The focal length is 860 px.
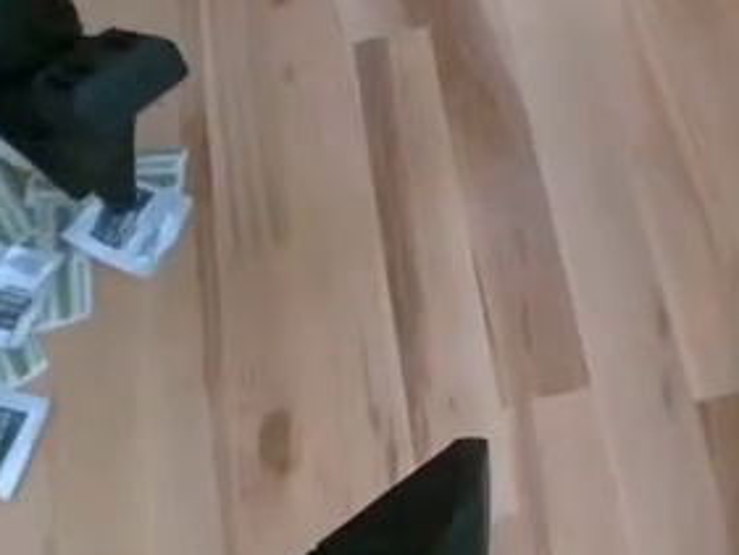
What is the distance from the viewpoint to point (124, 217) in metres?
0.496

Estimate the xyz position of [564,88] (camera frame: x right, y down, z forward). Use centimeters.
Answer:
(10.5, -10.2, 45.3)

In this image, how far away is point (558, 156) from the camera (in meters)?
0.437

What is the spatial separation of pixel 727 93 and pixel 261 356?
0.900 feet

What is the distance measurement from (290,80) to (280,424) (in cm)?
20.0

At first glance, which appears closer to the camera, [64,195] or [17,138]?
[17,138]

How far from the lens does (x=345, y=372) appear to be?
0.425 m

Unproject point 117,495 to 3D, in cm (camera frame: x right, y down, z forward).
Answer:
(-11.8, 10.5, 43.5)

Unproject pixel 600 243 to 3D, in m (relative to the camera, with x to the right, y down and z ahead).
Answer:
(0.115, -0.017, 0.411)

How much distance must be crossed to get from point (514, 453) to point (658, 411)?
69 millimetres

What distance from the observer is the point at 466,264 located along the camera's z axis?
429 mm

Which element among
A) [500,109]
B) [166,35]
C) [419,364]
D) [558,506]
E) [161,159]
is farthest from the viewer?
[166,35]

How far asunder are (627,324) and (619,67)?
14.8 cm

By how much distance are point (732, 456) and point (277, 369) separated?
22.3cm

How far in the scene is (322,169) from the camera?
47.6 cm

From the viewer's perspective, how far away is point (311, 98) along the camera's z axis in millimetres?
497

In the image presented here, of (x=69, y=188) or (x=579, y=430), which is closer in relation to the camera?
(x=579, y=430)

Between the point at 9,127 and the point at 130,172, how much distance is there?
5.8 cm

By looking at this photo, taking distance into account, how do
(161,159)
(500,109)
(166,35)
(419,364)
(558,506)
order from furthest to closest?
1. (166,35)
2. (161,159)
3. (500,109)
4. (419,364)
5. (558,506)

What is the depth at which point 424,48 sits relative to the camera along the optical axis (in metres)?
0.489

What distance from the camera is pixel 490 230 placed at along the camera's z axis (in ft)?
1.418

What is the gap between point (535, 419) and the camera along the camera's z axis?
1.268ft

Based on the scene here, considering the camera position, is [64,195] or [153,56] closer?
[153,56]
